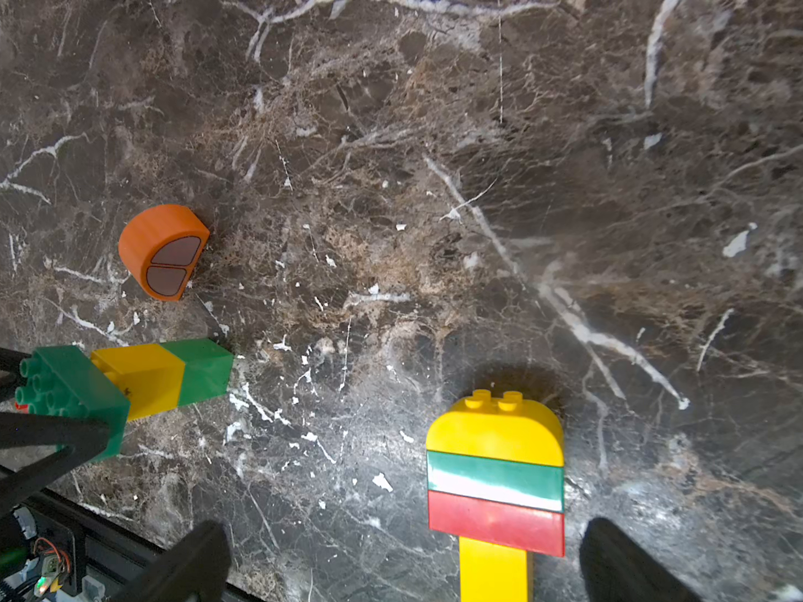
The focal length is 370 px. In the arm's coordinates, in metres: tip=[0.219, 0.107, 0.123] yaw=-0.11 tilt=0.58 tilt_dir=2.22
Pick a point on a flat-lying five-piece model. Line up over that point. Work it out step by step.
Flat-lying five-piece model: pixel (496, 486)
Where the gripper would land: (482, 435)
Offset right in the picture ≈ 0.007 m
Offset up in the picture ≈ -0.021 m
Picture right, in the arm's axes = (cos(yaw), sin(yaw)) = (cos(-0.11), sin(-0.11)) = (0.994, -0.110)
Picture up, in the arm's axes = (-sin(yaw), cos(yaw)) = (0.110, 0.994)
Move = offset right * picture right + offset up * picture up = 0.007 * (0.994, -0.110) + (-0.021) * (0.110, 0.994) = (0.005, -0.022) m
Target = tip + move = (0.219, 0.107) + (0.005, -0.022) = (0.224, 0.085) m
Length of the move = sqrt(0.005^2 + (-0.022)^2) = 0.023 m
Already lined up (within 0.02 m)? 0.023 >= 0.02, so no
